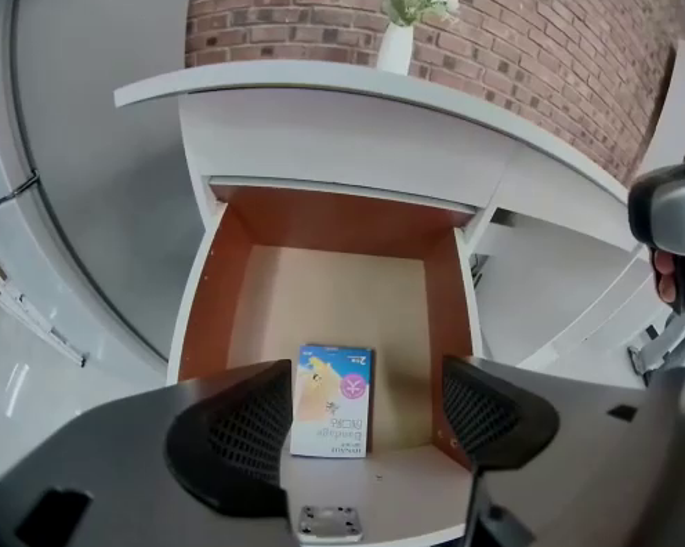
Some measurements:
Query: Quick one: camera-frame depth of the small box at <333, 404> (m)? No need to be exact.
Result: 0.24
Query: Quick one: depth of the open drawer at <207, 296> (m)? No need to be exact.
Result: 0.22
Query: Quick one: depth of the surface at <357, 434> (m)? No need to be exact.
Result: 0.22
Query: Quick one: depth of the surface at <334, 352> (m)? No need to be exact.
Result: 0.26
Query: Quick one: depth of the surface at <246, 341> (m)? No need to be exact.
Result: 0.28
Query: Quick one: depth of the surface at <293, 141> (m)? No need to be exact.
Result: 0.16
